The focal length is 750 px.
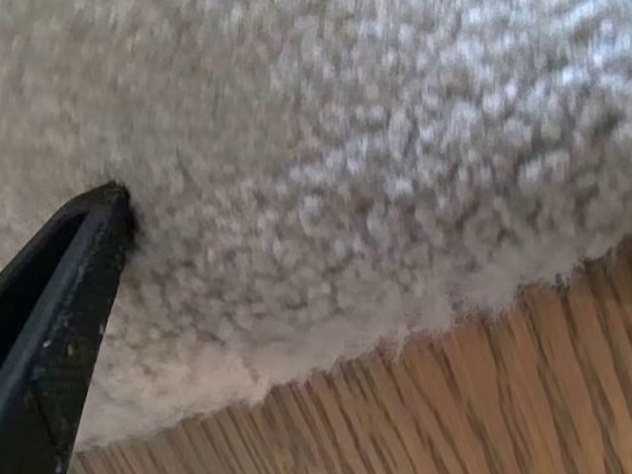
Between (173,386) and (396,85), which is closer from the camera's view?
(396,85)

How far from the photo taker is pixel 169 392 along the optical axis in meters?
0.14

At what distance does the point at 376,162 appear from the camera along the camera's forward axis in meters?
0.10

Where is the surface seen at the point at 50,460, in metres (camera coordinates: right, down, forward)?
(-0.031, 0.026, 0.088)

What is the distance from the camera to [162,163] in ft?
0.39

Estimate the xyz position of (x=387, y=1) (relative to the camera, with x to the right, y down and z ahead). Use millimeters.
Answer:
(10, -32, 99)

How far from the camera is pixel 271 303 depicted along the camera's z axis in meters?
0.12

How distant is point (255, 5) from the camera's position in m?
0.11

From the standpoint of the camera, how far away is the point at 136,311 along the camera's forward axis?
5.14 inches

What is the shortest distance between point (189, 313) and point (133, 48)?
0.144 ft

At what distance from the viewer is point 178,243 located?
4.79 inches

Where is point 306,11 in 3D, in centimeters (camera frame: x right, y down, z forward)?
(-0.1, -3.1, 10.3)

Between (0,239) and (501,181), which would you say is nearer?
(501,181)

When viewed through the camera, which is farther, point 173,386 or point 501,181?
point 173,386

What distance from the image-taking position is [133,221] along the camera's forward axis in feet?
0.41

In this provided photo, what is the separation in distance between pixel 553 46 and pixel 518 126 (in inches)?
0.42

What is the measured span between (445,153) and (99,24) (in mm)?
58

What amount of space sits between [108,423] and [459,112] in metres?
0.09

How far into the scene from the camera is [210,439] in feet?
0.50

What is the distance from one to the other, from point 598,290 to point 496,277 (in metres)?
0.03
